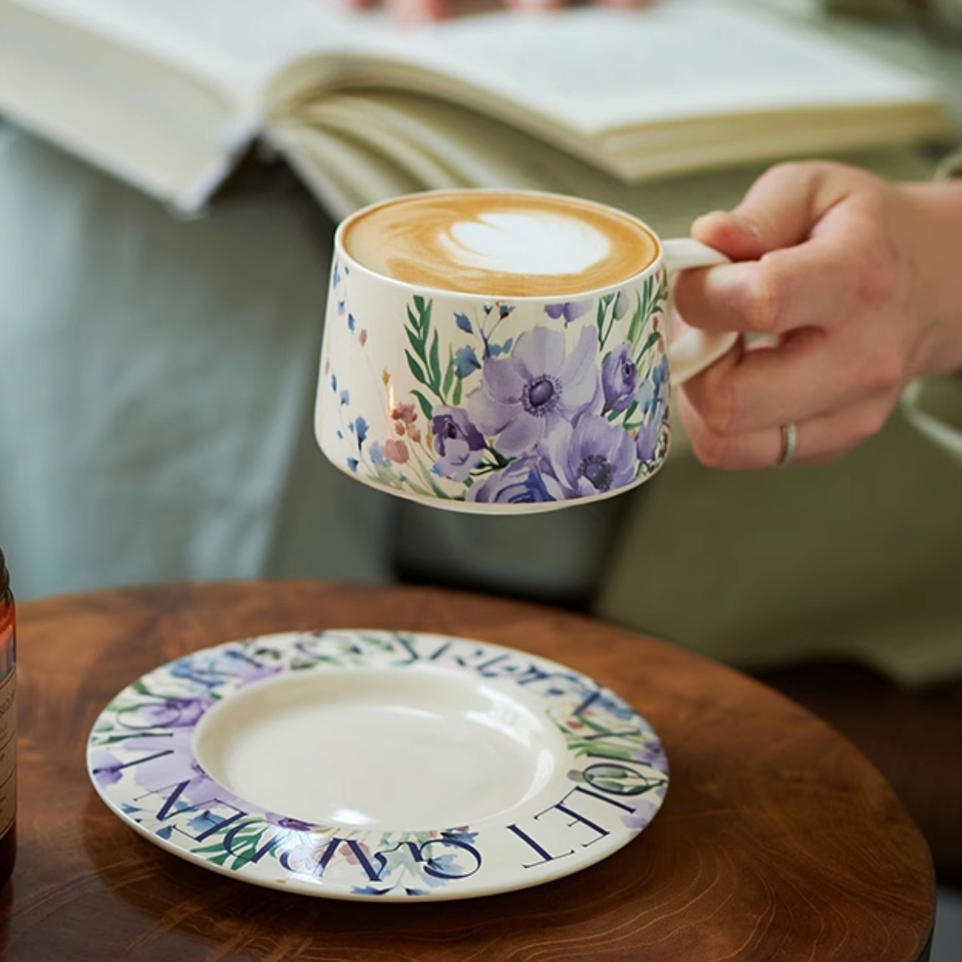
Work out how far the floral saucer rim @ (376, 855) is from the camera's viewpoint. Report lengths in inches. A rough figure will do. From the viewpoint of this photo, the floral saucer rim @ (376, 855) is 24 in away.
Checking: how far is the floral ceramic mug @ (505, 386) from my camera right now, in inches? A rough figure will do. From the lens, the floral ceramic mug @ (505, 386) is about 25 in away.
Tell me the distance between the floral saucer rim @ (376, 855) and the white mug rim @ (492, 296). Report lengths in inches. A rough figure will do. The real-world distance between the floral saucer rim @ (376, 855) and the white mug rim @ (492, 296) is approximately 6 in.
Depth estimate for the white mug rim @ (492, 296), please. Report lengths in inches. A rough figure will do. Measured from the camera, the white mug rim @ (492, 296) is 24 in away.
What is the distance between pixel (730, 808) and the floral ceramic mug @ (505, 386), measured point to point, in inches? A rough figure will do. The distance from pixel (730, 808) to the floral ceramic mug @ (505, 386) is 6 in.
